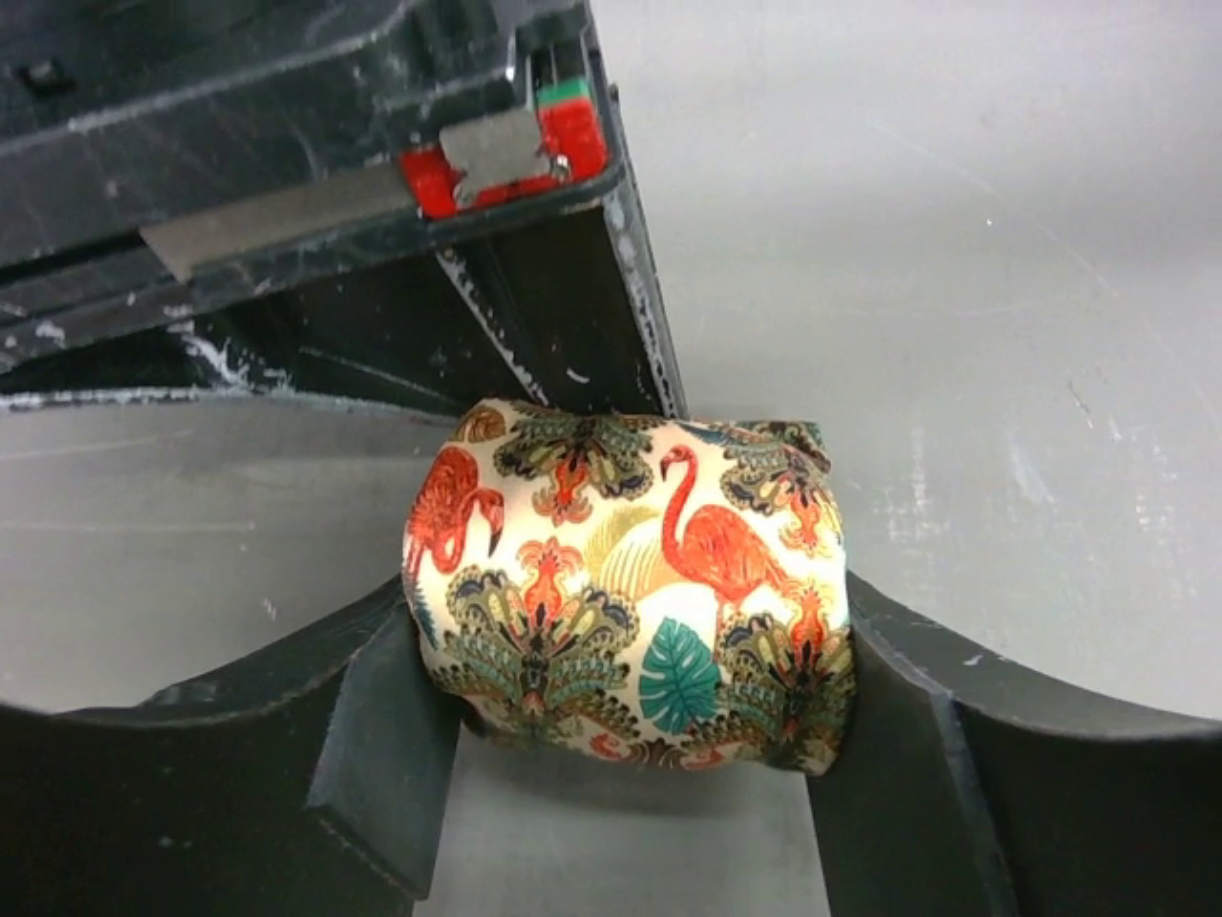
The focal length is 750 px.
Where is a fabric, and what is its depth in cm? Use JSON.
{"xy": [625, 577], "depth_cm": 10.2}
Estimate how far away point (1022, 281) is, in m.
0.178
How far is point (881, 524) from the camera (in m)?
0.160
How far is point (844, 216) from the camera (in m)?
0.184
